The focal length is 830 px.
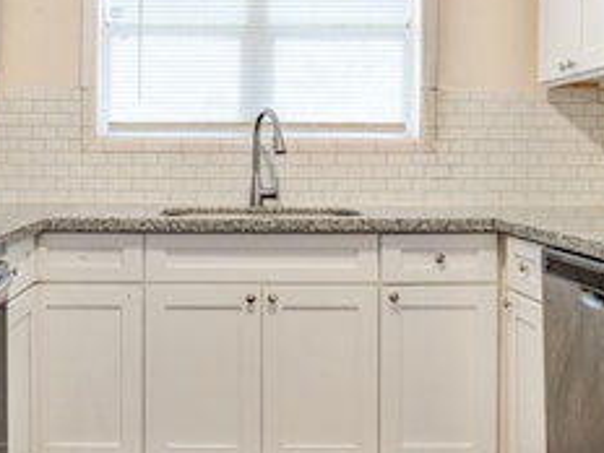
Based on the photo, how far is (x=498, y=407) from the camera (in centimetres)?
278

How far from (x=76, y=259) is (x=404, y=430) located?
1190mm

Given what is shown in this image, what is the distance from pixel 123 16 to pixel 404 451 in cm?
190

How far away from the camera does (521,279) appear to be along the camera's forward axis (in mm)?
2594

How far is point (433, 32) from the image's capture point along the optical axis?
3231 mm

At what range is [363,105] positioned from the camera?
3283 millimetres

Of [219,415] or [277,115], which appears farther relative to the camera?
[277,115]

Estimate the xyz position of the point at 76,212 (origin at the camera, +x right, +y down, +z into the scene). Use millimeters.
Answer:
(-799, -53, 2854)

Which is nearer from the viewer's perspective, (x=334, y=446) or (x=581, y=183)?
(x=334, y=446)

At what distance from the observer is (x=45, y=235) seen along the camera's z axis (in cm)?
261

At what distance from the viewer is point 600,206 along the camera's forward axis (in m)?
3.31

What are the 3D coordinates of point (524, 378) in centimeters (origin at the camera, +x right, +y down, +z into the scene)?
(65, 45, 261)

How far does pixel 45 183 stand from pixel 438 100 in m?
1.56

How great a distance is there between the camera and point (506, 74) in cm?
329

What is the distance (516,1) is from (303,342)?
1599 millimetres

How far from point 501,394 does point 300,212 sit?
93cm

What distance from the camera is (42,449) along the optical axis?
264cm

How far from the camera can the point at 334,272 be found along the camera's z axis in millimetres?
2693

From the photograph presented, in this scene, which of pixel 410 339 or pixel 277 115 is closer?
pixel 410 339

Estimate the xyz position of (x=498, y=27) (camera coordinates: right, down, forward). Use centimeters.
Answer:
(75, -78, 327)

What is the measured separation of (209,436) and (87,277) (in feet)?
2.11
